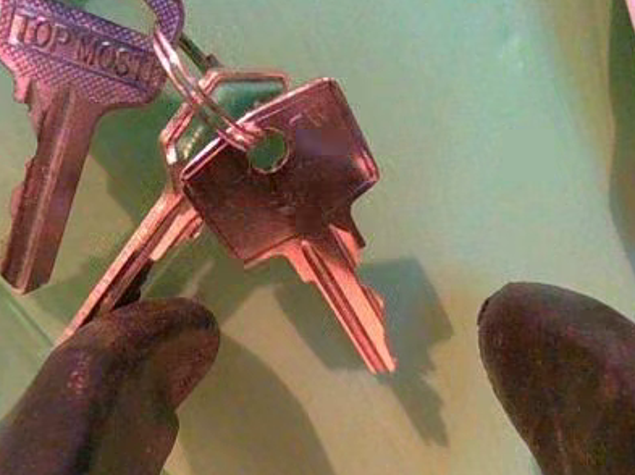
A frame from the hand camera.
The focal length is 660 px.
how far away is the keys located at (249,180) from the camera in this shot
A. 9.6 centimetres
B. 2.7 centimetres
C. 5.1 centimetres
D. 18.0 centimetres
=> A. 9.6 centimetres
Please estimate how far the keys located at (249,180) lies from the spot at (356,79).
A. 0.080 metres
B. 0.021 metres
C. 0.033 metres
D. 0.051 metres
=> C. 0.033 metres
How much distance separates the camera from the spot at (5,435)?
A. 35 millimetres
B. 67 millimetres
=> B. 67 millimetres
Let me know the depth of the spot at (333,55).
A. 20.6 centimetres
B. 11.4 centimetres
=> B. 11.4 centimetres
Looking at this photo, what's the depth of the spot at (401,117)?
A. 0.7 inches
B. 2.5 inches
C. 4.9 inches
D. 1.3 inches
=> C. 4.9 inches
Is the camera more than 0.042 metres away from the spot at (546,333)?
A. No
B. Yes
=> B. Yes
